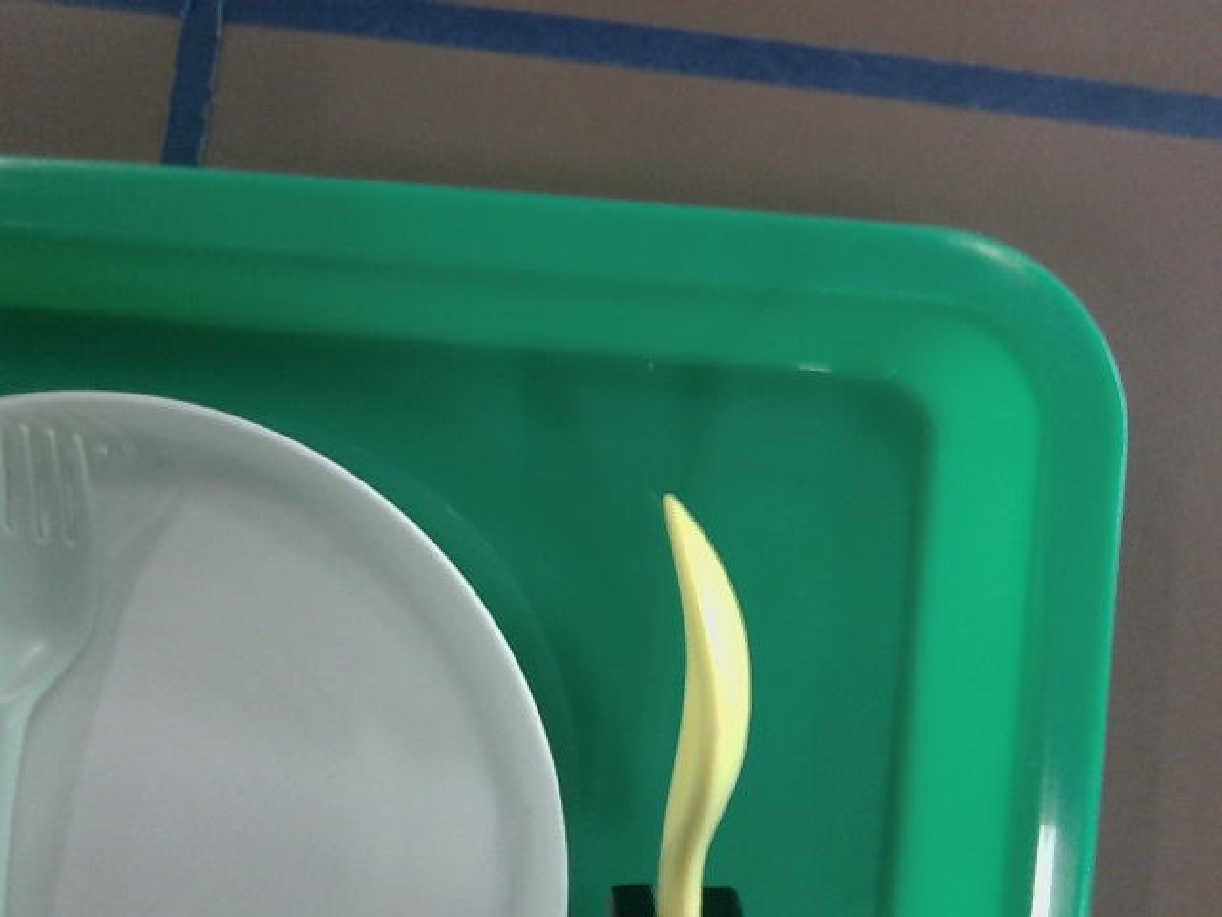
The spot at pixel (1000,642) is 0.022 m above the table.
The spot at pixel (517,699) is 0.017 m above the table.
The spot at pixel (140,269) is 0.020 m above the table.
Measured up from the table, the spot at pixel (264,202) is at 0.033 m.
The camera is 0.191 m above the table.
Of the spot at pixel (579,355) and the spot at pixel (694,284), the spot at pixel (579,355) is lower.
